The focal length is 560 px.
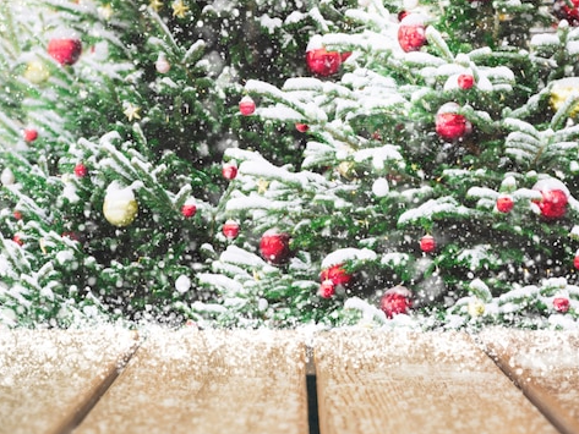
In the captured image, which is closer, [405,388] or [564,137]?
[405,388]

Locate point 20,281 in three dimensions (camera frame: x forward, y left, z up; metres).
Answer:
(2.27, 1.07, -0.26)

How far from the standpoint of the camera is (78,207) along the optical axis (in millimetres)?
2333

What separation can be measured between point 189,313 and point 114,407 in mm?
1654

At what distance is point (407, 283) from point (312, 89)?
80cm

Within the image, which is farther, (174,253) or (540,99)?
(174,253)

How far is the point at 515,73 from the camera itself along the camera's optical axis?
1861 millimetres

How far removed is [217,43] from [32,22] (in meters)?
0.88

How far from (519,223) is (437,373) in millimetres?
1125

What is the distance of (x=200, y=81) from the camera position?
2.15 m

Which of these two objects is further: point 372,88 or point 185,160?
point 185,160

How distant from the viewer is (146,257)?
2.22 meters

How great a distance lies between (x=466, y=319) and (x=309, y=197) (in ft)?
2.11

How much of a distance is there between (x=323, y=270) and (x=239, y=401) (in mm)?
1299

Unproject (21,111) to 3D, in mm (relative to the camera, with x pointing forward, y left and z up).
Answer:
(2680, 1250, 490)

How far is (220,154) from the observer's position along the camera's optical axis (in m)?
2.48

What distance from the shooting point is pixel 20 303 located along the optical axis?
2303mm

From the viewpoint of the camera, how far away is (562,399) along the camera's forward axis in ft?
1.86

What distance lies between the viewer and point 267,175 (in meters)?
1.69

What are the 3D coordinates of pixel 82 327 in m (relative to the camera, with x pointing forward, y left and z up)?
(2.19, 0.80, -0.43)

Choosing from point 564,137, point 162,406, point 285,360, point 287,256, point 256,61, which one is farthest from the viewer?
point 256,61

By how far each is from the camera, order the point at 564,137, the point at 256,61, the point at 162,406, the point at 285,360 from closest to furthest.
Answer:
the point at 162,406 → the point at 285,360 → the point at 564,137 → the point at 256,61

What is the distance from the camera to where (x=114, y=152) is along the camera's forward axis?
1958mm
